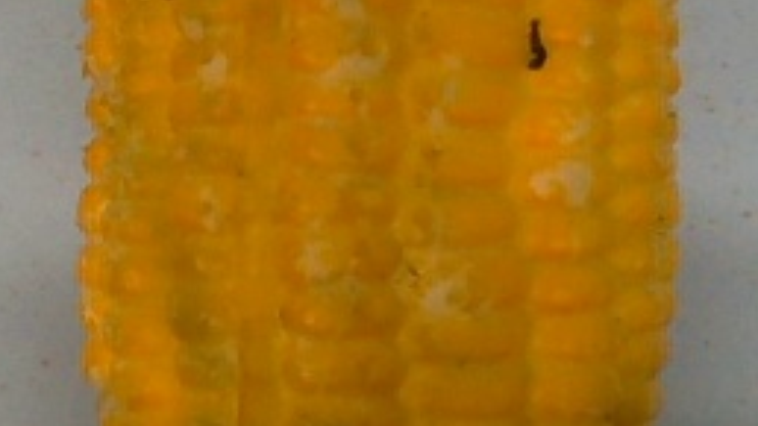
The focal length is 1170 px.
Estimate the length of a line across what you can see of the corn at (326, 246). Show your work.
Real span ~ 4.3 cm
Opposite edges: (86, 246), (671, 246)
Span in the image = 671 - 86 = 585 px
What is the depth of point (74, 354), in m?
0.12
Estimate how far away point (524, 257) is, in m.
0.08
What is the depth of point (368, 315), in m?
0.08
